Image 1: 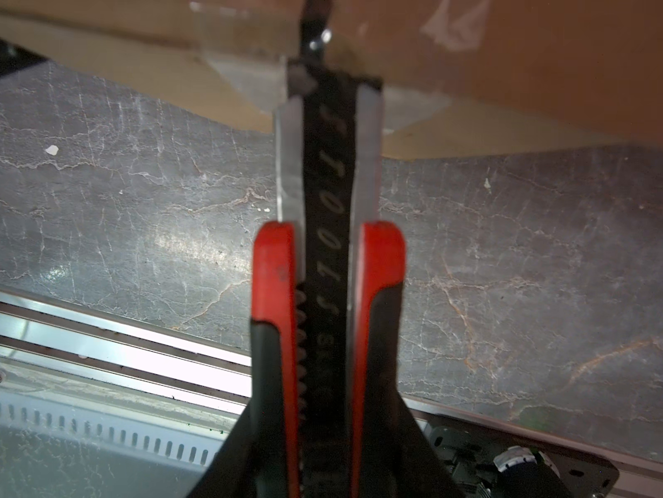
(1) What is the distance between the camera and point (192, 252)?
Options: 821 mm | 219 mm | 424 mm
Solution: 219 mm
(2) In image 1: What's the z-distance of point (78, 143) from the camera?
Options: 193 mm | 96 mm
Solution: 193 mm
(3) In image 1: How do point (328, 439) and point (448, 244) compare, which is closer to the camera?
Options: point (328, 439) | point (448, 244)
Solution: point (328, 439)
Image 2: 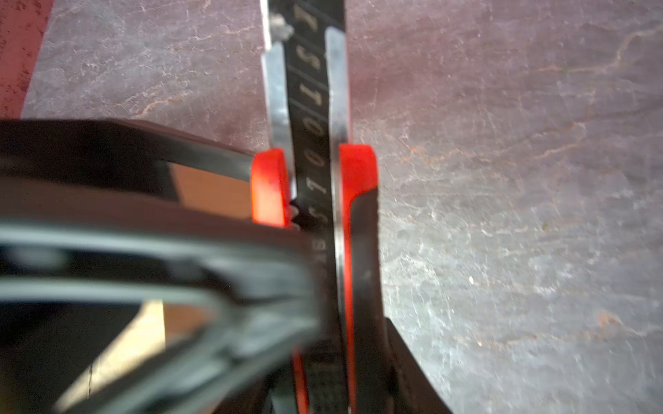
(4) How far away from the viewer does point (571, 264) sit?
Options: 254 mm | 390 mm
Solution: 254 mm
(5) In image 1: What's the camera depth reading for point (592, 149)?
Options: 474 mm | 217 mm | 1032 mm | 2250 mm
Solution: 217 mm
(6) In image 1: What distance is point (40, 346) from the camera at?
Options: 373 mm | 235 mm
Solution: 235 mm
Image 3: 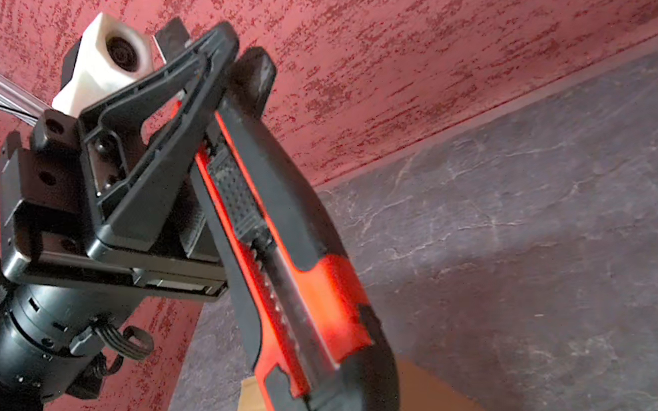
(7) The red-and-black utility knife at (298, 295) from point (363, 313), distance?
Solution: 18 mm
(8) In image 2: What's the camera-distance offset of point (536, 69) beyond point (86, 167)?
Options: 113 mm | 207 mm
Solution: 207 mm
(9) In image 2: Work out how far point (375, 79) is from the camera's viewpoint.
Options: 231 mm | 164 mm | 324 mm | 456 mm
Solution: 324 mm
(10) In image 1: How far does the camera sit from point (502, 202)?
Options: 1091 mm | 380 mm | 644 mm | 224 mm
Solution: 224 mm
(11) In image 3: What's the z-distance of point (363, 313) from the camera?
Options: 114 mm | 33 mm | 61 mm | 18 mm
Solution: 114 mm
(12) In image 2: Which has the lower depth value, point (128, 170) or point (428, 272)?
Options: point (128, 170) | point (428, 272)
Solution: point (128, 170)
